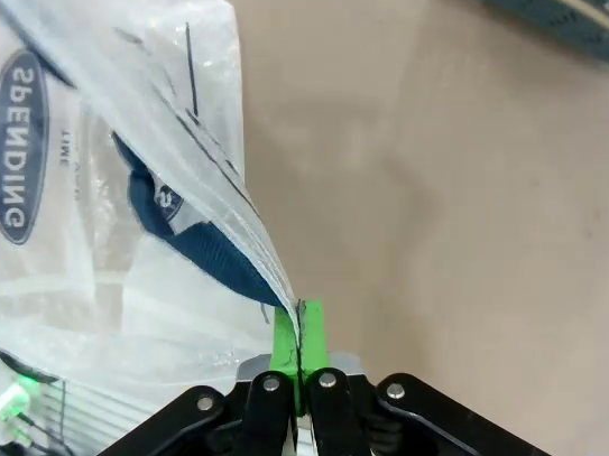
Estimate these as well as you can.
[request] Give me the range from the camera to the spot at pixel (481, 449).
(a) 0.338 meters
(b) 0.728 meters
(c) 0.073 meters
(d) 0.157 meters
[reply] c
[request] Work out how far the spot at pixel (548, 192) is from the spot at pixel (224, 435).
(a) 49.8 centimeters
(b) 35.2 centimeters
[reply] b
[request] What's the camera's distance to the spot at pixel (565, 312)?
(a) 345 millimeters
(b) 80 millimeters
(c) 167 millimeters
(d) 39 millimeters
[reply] a
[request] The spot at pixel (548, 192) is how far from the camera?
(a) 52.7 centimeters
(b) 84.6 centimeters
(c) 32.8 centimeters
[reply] c
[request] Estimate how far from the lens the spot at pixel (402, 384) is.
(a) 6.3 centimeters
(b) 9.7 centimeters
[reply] b
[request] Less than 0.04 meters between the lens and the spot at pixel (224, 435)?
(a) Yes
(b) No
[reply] b
